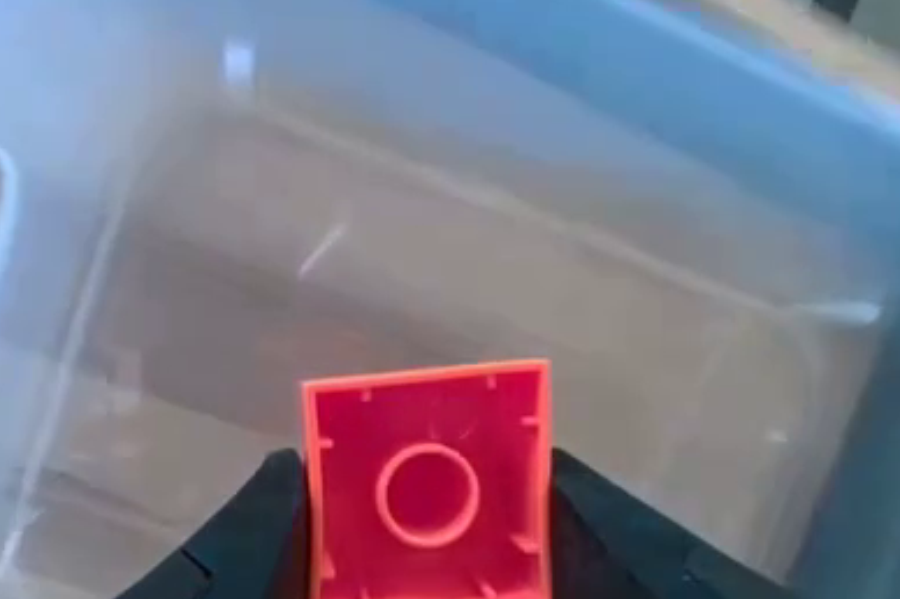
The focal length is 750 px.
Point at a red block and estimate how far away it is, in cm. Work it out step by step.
Pixel: (425, 437)
Endpoints: (311, 501), (547, 495)
Size in the image = √((547 − 311)² + (501 − 495)²) = 236 px
True size ≈ 2.9 cm
Depth = focal length × true size / size in the image = 750 × 2.9 / 236 = 9.2 cm
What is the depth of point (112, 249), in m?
0.155
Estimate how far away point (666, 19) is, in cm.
16.2
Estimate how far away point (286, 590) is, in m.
0.080
